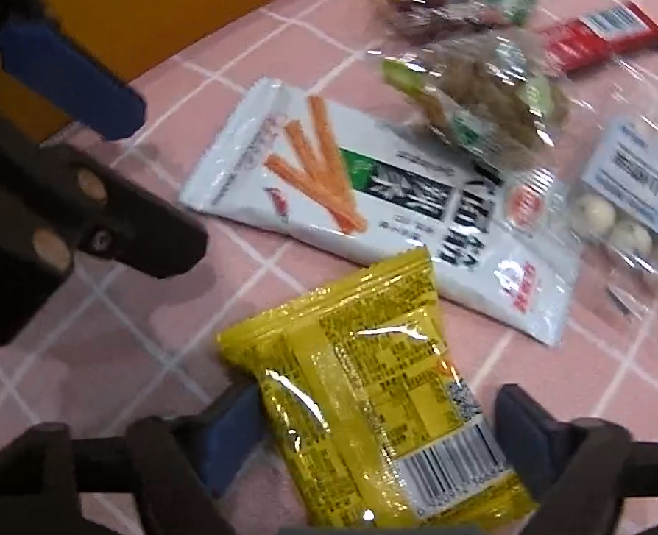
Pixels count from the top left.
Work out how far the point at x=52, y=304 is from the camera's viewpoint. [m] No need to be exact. around 0.18 m
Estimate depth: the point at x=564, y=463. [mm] around 94 mm
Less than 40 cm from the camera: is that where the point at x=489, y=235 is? yes
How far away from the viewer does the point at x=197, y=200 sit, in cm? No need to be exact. around 19 cm
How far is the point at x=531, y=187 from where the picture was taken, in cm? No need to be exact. around 19 cm
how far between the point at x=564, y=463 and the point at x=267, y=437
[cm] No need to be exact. around 9 cm
